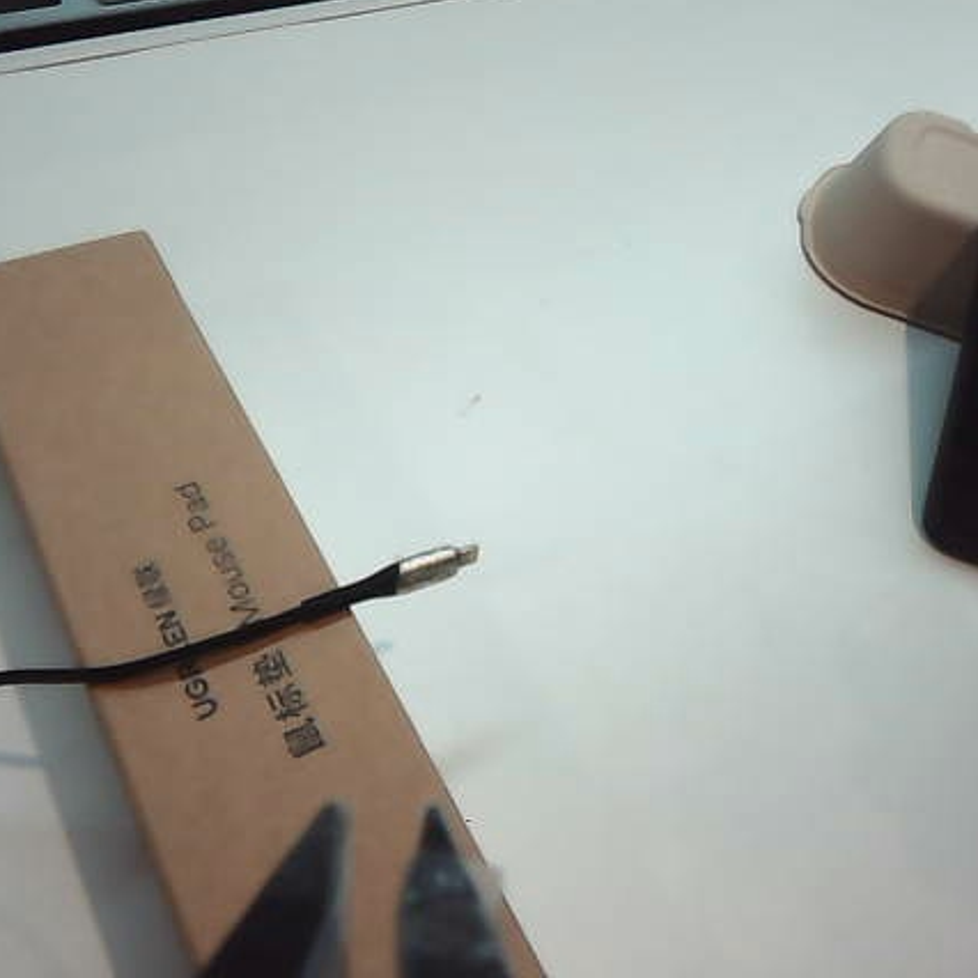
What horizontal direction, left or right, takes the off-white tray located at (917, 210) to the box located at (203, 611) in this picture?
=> left
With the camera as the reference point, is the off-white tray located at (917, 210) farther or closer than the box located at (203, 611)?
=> farther
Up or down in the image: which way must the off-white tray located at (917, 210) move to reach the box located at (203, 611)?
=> down
